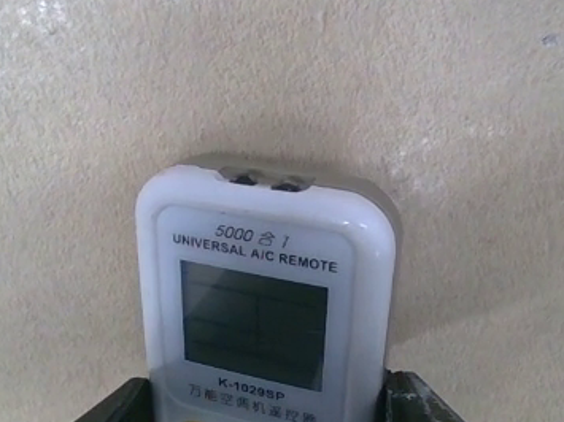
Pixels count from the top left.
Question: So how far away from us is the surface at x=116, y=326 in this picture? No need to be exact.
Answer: 0.15 m

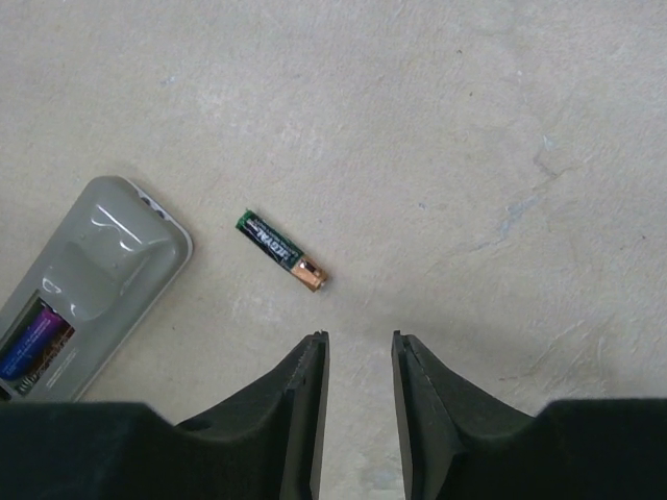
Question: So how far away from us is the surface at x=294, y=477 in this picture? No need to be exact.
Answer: 0.09 m

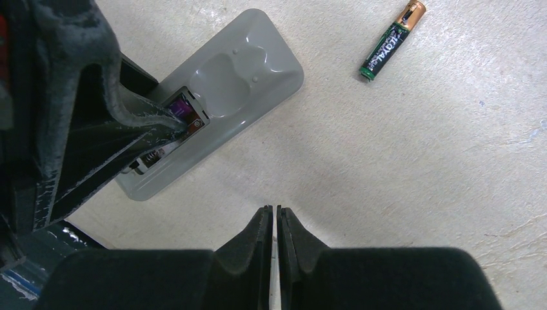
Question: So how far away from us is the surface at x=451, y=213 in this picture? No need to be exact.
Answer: 0.17 m

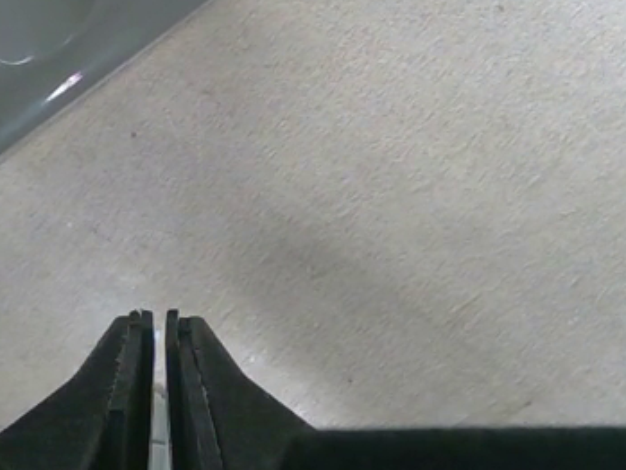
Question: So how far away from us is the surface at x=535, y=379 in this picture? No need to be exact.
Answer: 0.20 m

